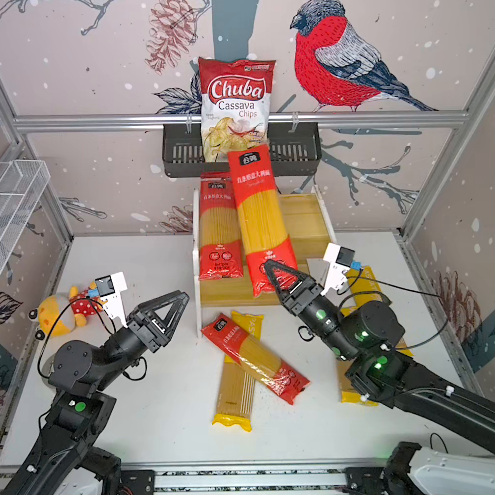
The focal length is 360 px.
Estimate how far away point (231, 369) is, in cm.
90.3
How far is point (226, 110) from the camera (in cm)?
86.9
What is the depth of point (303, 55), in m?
0.863
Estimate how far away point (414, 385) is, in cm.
51.7
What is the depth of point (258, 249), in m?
0.631
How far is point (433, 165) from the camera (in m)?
1.073
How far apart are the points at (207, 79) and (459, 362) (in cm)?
99.8
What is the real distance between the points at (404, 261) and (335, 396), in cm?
55.6
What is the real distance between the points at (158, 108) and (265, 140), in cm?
30.0
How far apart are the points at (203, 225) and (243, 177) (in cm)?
14.0
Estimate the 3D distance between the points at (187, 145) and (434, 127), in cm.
67.4
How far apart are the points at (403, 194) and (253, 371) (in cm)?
77.2
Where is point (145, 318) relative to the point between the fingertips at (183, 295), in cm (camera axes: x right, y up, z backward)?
-5.0, -2.9, 7.3
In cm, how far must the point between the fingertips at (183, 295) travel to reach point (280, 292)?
16.8
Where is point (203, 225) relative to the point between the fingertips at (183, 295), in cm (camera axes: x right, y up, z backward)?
2.9, 13.6, -13.5
